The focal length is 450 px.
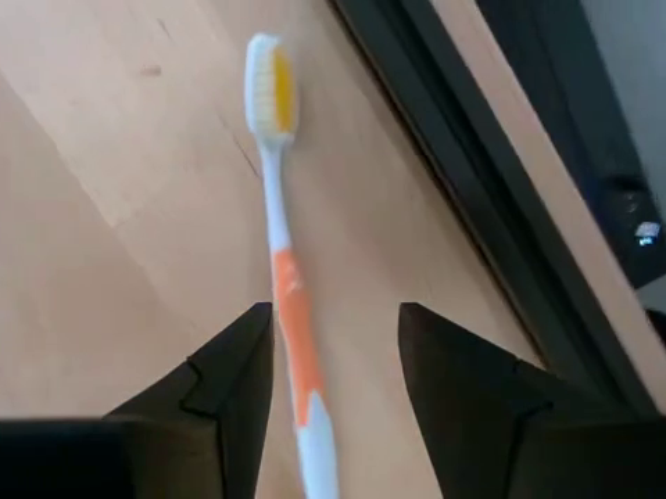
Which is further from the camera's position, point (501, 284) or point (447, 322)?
point (501, 284)

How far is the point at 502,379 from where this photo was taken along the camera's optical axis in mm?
70

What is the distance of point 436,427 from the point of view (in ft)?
0.286

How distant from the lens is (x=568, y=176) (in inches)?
5.54

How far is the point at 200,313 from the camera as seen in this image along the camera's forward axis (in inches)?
6.04

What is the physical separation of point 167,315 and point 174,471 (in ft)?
0.393

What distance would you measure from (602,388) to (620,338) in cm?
1.8

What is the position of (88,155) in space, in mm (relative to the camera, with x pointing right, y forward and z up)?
(-81, 143, 31)

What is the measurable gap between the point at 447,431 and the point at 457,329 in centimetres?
1.9

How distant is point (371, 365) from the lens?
0.157 meters

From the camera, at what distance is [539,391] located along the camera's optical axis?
67mm

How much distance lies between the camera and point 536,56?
133mm

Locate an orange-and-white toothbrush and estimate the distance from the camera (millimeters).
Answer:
(283,270), 148 millimeters

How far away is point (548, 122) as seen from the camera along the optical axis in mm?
137

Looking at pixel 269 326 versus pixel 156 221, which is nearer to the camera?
pixel 269 326

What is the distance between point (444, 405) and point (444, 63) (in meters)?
0.096

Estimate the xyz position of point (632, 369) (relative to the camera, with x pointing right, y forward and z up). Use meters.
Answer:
(0.096, 0.153, -0.039)

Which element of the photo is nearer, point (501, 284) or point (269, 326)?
point (269, 326)
